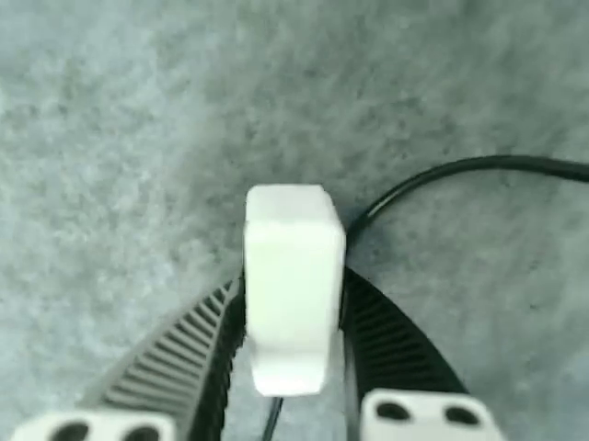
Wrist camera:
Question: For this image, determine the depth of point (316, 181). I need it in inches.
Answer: 4.3 inches.

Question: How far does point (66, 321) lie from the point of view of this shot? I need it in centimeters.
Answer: 12.1 centimeters.

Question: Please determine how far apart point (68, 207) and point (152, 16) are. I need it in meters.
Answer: 0.052 meters.

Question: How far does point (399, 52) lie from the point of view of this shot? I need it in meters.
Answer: 0.098 meters.

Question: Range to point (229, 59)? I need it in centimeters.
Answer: 9.7 centimeters.

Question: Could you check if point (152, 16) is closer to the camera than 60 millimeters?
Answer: Nope.

